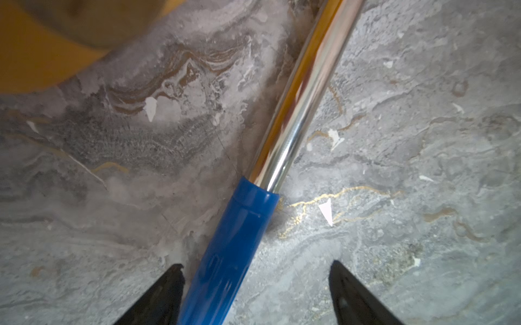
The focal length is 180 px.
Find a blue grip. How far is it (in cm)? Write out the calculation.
Pixel: (245, 220)
Endpoints: (207, 249), (248, 268)
Size in pixels = √((248 − 207)² + (268 − 249)²) = 45 px
Real size ≈ 2.5 cm
Depth = focal length × real size ÷ size in pixels = 180 × 2.5 ÷ 45 = 10.0 cm
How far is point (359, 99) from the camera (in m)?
0.12
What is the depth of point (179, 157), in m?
0.11
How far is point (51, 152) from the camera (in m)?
0.10
